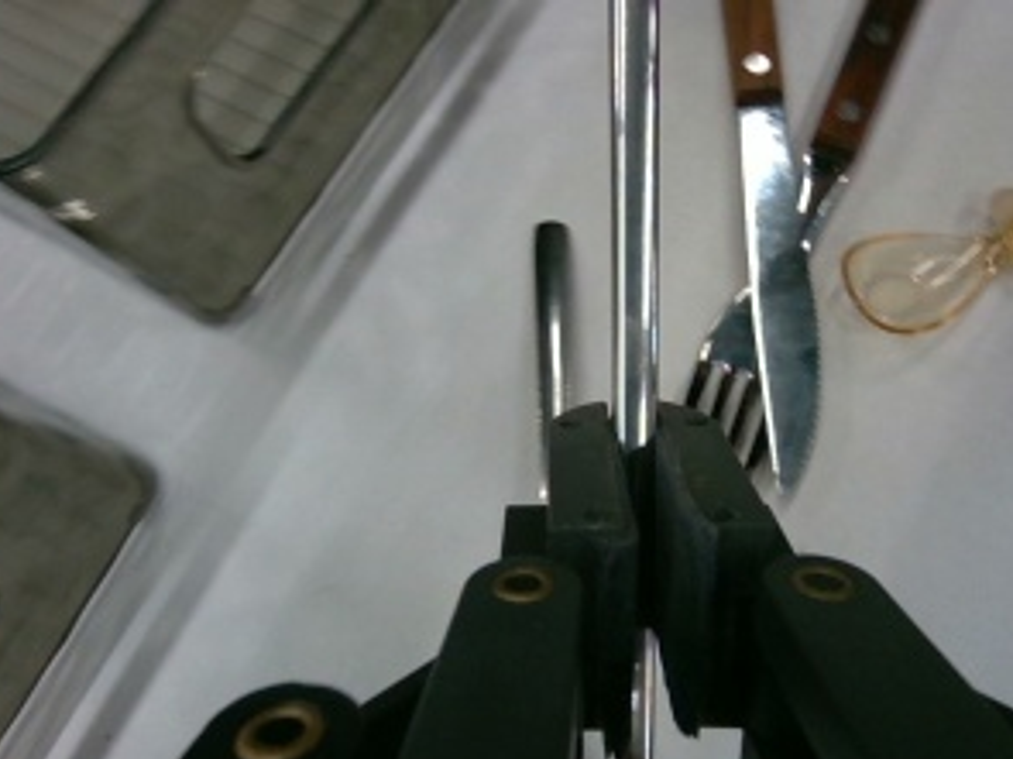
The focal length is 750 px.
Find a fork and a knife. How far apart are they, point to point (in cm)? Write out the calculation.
Fork: pixel (726, 396), depth: about 18.7 cm
Knife: pixel (791, 200), depth: about 19.5 cm
Offset across the image: about 5.5 cm
Depth offset = 19.5 - 18.7 = 0.8 cm
Straight-line distance = sqrt(offset across the image^2 + depth offset^2) = sqrt(5.5^2 + 0.8^2) = 5.6 cm
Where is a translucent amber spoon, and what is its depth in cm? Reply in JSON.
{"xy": [918, 276], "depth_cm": 19.3}
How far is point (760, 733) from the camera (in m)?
0.074
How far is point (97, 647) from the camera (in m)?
0.184
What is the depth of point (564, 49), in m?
0.222
